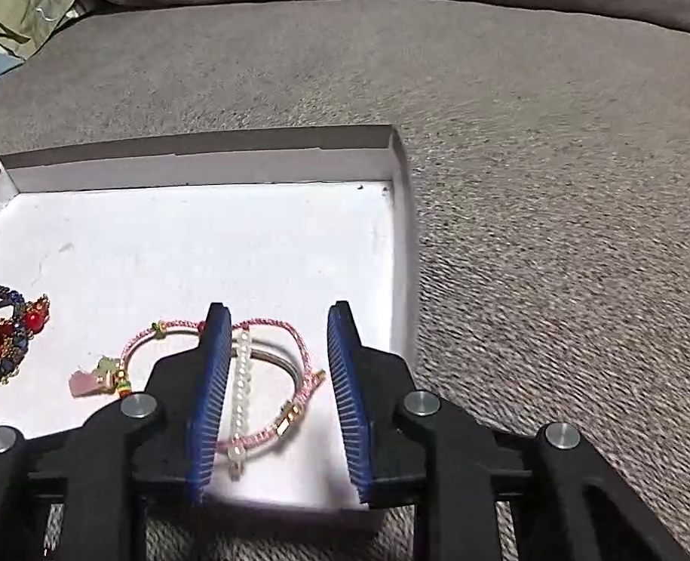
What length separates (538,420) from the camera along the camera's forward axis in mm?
156

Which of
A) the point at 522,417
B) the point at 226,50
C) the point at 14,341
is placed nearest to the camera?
the point at 522,417

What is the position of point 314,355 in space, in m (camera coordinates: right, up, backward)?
(-0.012, -0.030, -0.185)

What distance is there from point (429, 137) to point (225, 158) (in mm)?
144

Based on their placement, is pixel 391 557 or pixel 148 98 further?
pixel 148 98

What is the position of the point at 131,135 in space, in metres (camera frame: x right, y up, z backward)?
(-0.177, 0.118, -0.345)

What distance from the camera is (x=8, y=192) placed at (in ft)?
0.918

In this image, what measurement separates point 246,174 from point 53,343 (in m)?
0.145

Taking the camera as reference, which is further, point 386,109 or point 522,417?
point 386,109

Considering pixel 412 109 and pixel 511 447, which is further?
pixel 412 109

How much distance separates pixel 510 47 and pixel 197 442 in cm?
51.2

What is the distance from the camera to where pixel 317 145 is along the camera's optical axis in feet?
0.813

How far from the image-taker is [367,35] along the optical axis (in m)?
0.500

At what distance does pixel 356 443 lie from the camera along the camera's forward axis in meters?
0.081

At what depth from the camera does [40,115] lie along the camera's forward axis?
16.19 inches

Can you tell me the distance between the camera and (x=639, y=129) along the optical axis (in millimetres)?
302

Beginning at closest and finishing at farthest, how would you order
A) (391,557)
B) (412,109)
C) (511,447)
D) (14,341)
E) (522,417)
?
(511,447)
(391,557)
(522,417)
(14,341)
(412,109)

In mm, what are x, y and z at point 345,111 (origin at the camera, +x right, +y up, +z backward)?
(2, 132, -351)

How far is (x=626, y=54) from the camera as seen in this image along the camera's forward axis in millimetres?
428

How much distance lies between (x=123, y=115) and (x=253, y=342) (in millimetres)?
308

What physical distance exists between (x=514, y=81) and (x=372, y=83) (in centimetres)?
13.4

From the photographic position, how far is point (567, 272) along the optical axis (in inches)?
8.12

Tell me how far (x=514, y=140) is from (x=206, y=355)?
0.277 metres
